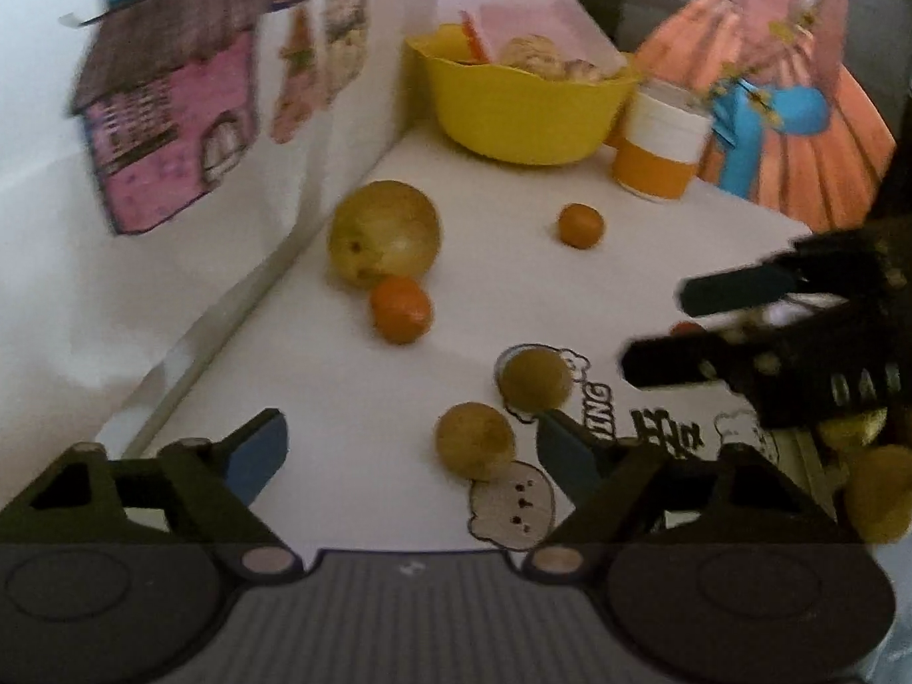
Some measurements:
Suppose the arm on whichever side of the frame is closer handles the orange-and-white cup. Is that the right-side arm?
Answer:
Yes.
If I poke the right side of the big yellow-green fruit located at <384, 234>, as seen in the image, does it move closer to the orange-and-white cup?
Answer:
No.
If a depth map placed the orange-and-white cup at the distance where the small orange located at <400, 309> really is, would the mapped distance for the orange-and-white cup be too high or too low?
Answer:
Too low.
